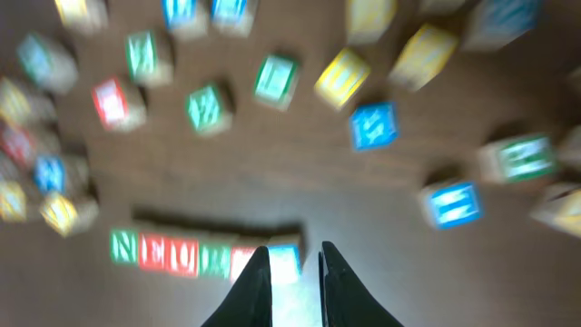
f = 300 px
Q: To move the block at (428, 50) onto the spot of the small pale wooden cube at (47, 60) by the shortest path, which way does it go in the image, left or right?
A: Left
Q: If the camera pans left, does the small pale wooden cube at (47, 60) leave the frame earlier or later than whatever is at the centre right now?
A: Later
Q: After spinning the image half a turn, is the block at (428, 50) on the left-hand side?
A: Yes
